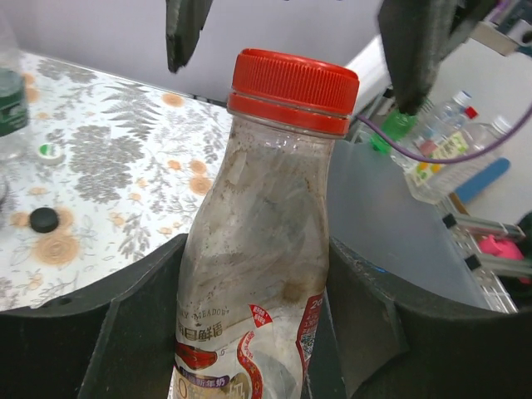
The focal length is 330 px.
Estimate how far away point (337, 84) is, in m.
0.089
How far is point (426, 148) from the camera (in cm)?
79.6
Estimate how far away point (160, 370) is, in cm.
10.5
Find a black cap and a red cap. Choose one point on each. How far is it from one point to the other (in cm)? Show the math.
Black cap: pixel (43, 218), depth ≈ 37.9 cm
Red cap: pixel (300, 91), depth ≈ 8.9 cm
Offset in the image plane ≈ 26.9 cm
Depth offset = 37.9 − 8.9 = 29.0 cm
Total distance = √(offset in the image plane² + depth offset²) = √(26.9² + 29.0²) = 39.6 cm
